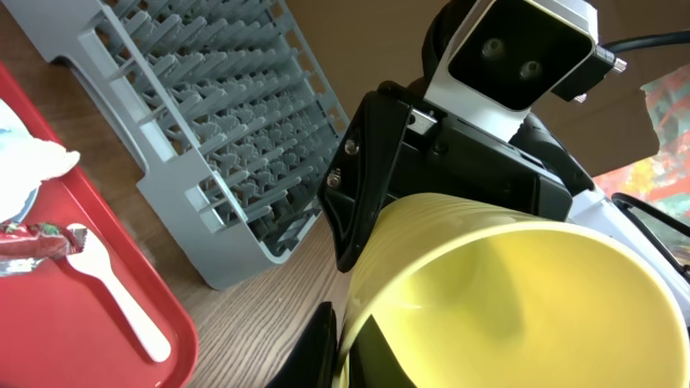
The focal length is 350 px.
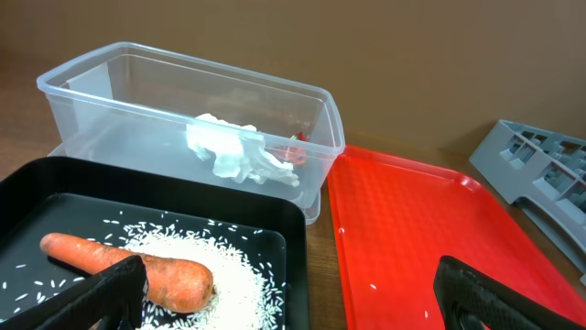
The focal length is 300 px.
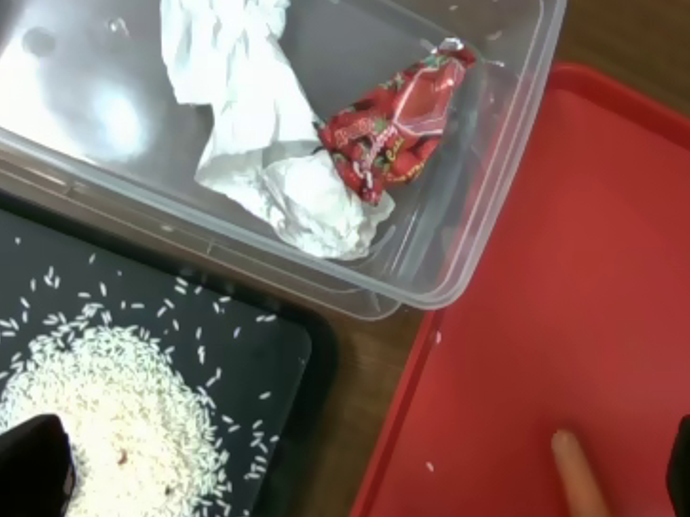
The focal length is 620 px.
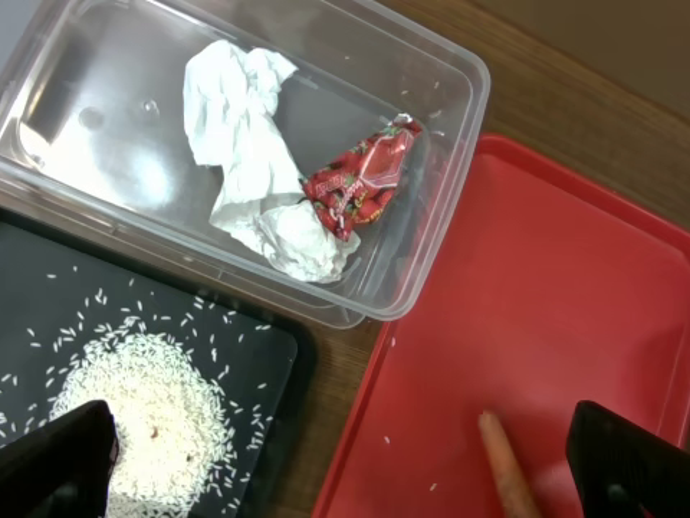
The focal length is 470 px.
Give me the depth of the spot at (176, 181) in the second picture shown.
30.5 centimeters

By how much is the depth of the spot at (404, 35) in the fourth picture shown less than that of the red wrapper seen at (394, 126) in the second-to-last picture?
5.1 centimeters

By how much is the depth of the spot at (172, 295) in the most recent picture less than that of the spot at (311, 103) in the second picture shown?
11.6 centimeters

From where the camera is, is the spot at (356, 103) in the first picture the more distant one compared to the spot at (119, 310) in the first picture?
yes

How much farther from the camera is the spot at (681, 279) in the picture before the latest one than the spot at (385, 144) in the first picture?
27.1 centimeters

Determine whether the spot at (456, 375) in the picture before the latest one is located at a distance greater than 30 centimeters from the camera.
yes

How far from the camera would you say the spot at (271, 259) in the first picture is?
40.2 centimeters

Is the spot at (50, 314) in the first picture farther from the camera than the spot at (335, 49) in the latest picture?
no

